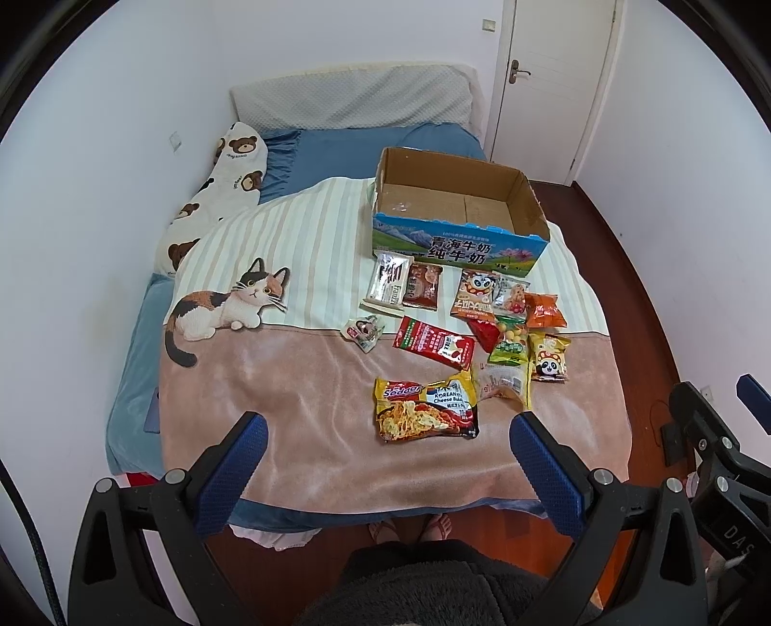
If the panda packet @ (x=550, y=366) stays put and the red packet @ (x=418, y=337) is nudged so they touch, which way is the red packet @ (x=418, y=337) nudged, left or right, as the camera sees it?
right
If the photo is flipped horizontally, on which side of the panda packet @ (x=550, y=366) would the red packet @ (x=418, y=337) appear: right or left?
right
